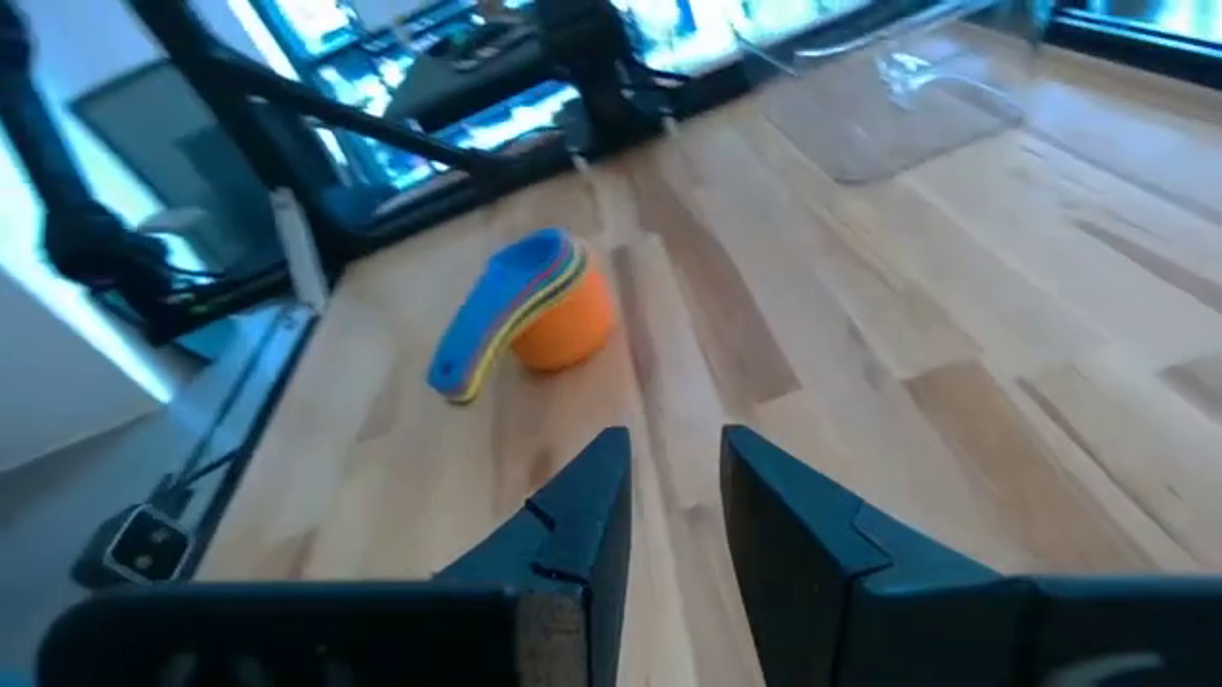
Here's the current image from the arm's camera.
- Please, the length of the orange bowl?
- 7.4 cm.
